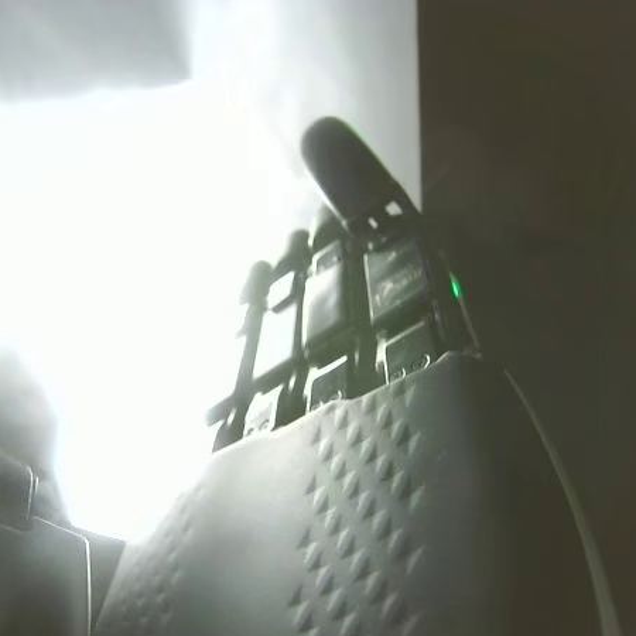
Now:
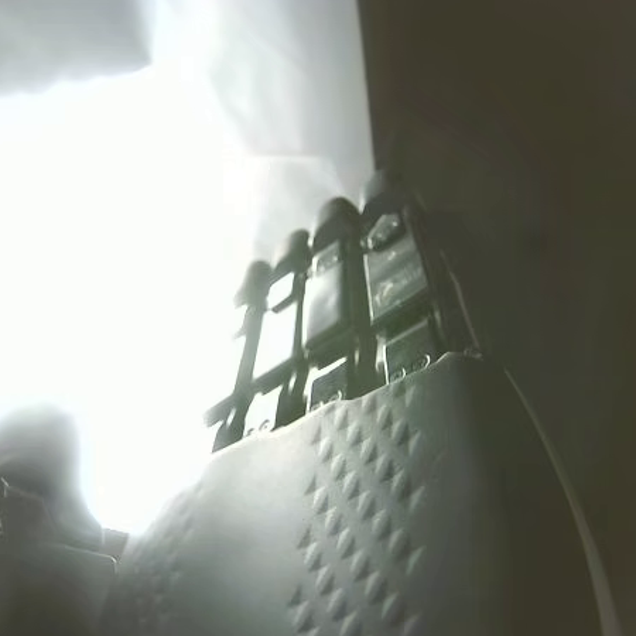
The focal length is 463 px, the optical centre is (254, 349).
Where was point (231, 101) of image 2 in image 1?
[276, 116]
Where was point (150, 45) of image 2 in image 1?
[191, 57]
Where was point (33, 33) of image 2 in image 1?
[70, 38]
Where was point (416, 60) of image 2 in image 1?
[478, 83]
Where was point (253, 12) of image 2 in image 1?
[310, 27]
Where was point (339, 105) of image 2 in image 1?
[393, 126]
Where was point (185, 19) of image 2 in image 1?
[234, 30]
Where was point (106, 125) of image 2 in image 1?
[141, 134]
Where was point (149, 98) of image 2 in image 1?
[187, 108]
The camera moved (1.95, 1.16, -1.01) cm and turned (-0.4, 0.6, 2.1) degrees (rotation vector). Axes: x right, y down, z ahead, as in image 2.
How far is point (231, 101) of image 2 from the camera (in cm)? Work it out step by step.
Same point in image 1: (276, 116)
Lens distortion: small
Corrected for the turn = (276, 116) rotated by (0.4, -0.6, -2.1) degrees = (263, 111)
Disparity in x = 263 - 231 = 32 px
Pixels from centre = 263 - 254 = 9 px
Depth = (focal length * move right - pixels from centre * move ahead) / disparity = (463 * 1.95 - 9 * (-1.01)) / 32 = (902.85 - (-9.09)) / 32 = 911.94 / 32 = 28.5 cm
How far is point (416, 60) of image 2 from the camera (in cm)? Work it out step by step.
Same point in image 1: (478, 83)
Lens distortion: small
Corrected for the turn = (478, 83) rotated by (0.4, -0.6, -2.1) degrees = (463, 72)
Disparity in x = 463 - 416 = 47 px
Pixels from centre = 463 - 254 = 209 px
Depth = (focal length * move right - pixels from centre * move ahead) / disparity = (463 * 1.95 - 209 * (-1.01)) / 47 = (902.85 - (-211.09)) / 47 = 1113.94 / 47 = 23.7 cm
